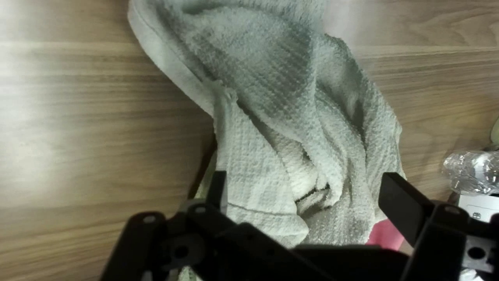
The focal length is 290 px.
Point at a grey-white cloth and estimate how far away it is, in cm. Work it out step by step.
Location: (268, 78)
Opposite edges: (216, 137), (358, 66)
Size in pixels = sqrt((358 - 216)^2 + (137 - 66)^2) = 159 px
Real size ≈ 11.3 cm
Distance from the camera = focal length * real size / size in pixels = 290 * 11.3 / 159 = 20.6 cm
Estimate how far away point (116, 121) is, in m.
0.20
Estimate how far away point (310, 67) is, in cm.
18.4
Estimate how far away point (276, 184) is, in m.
0.20
